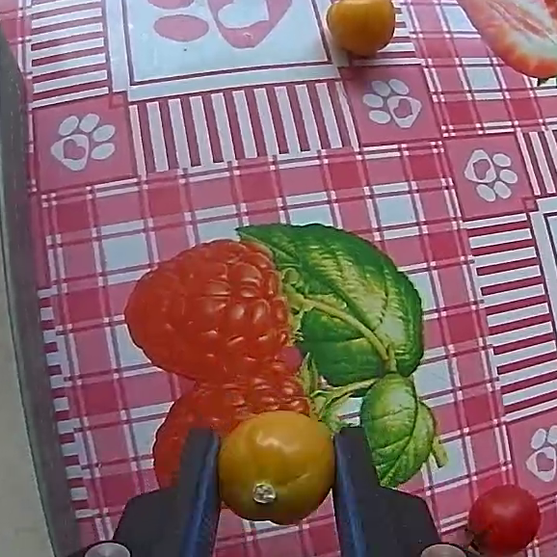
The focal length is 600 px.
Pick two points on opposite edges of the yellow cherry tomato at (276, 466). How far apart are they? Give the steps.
Actual size ≈ 2.2 cm
Endpoints: (276, 411), (276, 522)
Size in pixels = 522 - 411 = 111 px
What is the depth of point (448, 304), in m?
0.178
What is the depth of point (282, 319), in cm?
16.9
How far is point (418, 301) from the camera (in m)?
0.176
